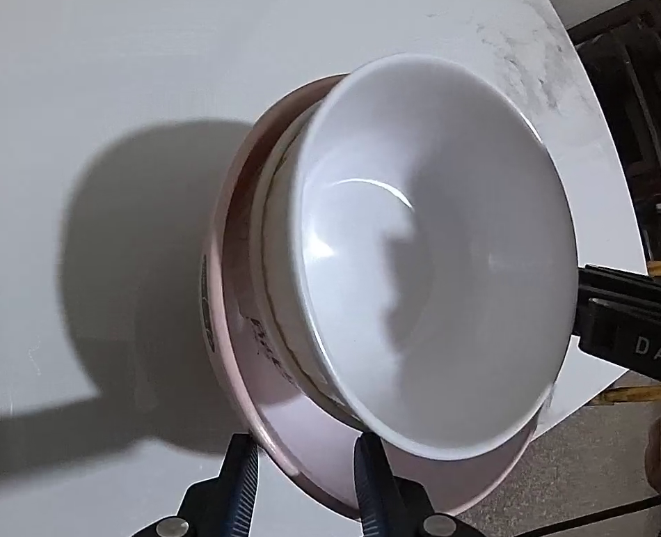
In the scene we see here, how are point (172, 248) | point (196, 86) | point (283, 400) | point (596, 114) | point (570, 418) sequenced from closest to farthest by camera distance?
1. point (283, 400)
2. point (172, 248)
3. point (196, 86)
4. point (596, 114)
5. point (570, 418)

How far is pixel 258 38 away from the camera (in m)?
0.228

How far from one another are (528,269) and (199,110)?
16.7 cm

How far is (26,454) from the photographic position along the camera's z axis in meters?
0.126

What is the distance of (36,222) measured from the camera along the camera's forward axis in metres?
0.148

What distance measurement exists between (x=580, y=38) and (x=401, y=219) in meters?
2.320

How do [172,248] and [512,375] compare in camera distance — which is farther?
[172,248]

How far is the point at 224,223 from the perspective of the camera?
10.9cm

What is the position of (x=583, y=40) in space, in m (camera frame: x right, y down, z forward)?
(1.288, -1.226, 1.698)

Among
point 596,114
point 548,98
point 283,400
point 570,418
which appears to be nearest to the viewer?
point 283,400

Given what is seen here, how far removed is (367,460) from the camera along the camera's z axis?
0.328 feet

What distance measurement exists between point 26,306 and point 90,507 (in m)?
0.086

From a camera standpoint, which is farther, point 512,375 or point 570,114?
point 570,114

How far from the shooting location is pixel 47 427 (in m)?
0.133

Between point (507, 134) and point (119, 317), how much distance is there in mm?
166

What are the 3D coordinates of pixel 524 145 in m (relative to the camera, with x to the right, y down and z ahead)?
(0.072, -0.047, 0.144)

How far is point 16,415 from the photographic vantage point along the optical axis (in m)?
0.128

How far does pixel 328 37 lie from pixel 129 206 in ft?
0.574

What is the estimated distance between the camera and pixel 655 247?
6.266 ft

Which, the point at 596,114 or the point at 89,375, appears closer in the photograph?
the point at 89,375

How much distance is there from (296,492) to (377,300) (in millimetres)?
101

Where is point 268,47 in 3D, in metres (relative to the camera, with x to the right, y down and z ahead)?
(-0.034, -0.132, 0.230)

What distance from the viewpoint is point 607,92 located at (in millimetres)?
1779
